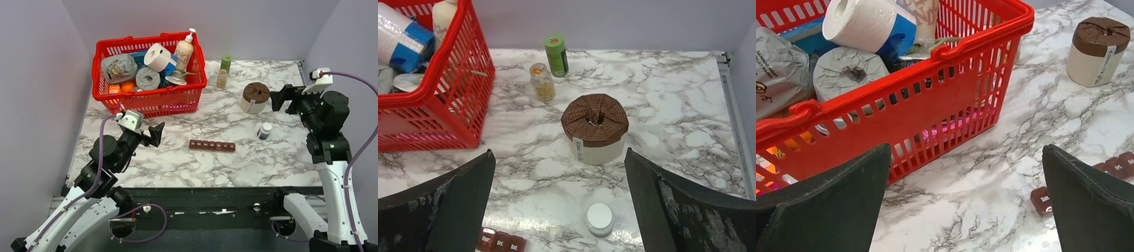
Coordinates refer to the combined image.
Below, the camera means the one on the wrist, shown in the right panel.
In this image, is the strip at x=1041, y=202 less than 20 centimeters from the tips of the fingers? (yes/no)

no

